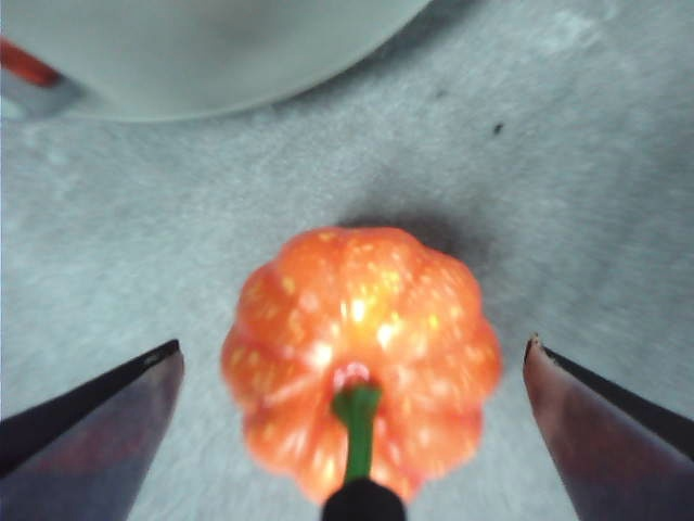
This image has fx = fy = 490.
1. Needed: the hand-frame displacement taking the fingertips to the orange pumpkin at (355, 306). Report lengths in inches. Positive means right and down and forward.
[+0.0, -0.6, -0.1]
